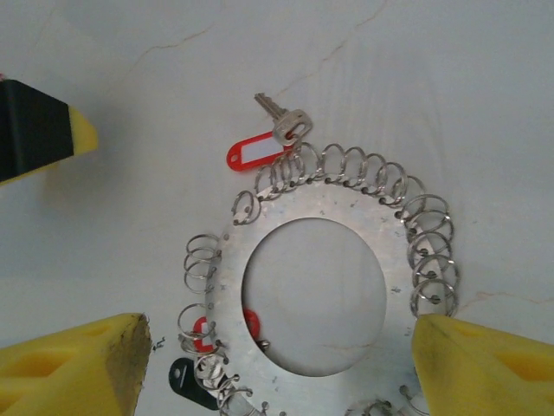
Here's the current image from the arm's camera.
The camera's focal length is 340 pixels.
Which direction in the picture, left or right, would the black tag at (183,383) travel if it were pushed directly away from the gripper?
(A) right
(B) left
(B) left
If this picture were rotated 90 degrees clockwise, which of the red-tagged key at (254,152) or the black tag at (183,383) would be further left?
(A) the black tag
(B) the red-tagged key
(A) the black tag
Turning the picture 90 degrees anticlockwise into portrait, which half would hold the black tag at (183,383), the top or bottom?
(A) bottom
(B) top
(A) bottom
